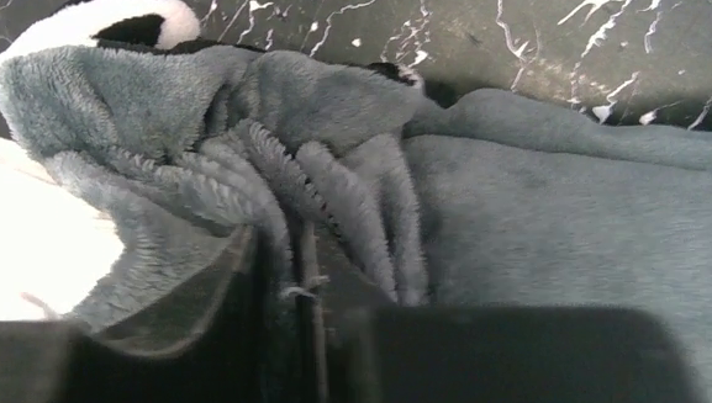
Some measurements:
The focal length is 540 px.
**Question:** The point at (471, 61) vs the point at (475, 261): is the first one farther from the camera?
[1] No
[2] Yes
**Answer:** 2

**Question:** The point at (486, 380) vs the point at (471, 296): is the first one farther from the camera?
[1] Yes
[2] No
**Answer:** 2

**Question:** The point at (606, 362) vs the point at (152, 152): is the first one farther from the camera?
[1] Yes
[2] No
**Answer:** 2

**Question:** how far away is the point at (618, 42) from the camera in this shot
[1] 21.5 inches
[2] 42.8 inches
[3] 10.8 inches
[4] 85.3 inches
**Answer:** 3

